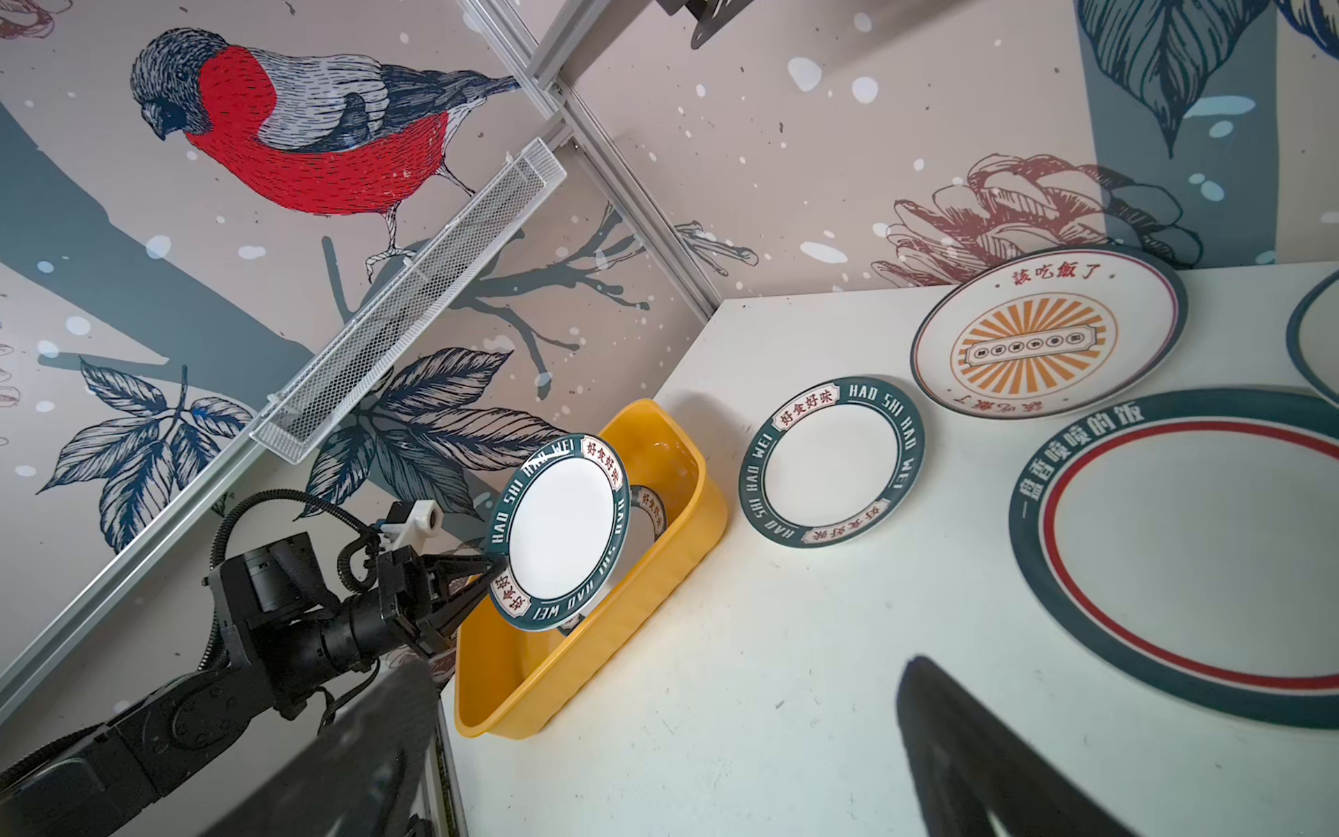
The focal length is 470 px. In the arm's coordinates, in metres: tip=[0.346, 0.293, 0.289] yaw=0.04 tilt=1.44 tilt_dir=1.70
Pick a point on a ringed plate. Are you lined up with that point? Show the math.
Ringed plate: pixel (1188, 552)
Spot straight below the gripper: below the image
Gap right in the image: about 0.167 m
Gap up in the image: about 0.117 m
Image right, in the arm's axes = (cos(yaw), sin(yaw)) = (cos(0.04), sin(0.04)) = (0.999, 0.040)
Image up, in the arm's axes = (-sin(yaw), cos(yaw)) = (-0.040, 0.999)
Move = gap right * image right + gap up * image up = 0.167 * (0.999, 0.040) + 0.117 * (-0.040, 0.999) = (0.162, 0.124) m
Target = tip + move = (0.346, 0.293) + (0.162, 0.124) = (0.508, 0.417) m
Distance to move = sqrt(0.162^2 + 0.124^2) = 0.204 m
Lined up (within 0.02 m)? 0.204 >= 0.02, so no
